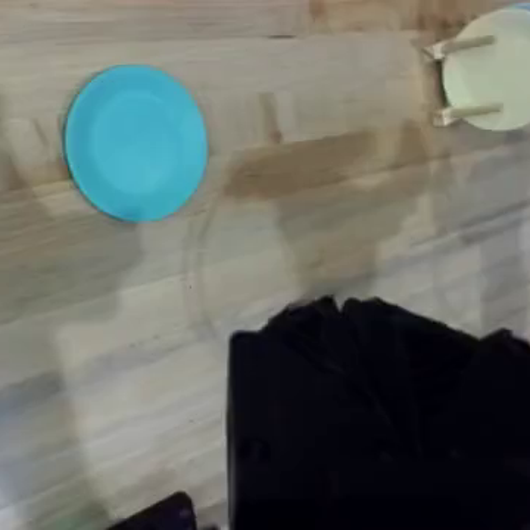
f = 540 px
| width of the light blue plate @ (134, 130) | 113 mm |
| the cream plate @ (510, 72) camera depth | 522 mm |
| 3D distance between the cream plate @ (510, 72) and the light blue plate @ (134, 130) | 377 mm |
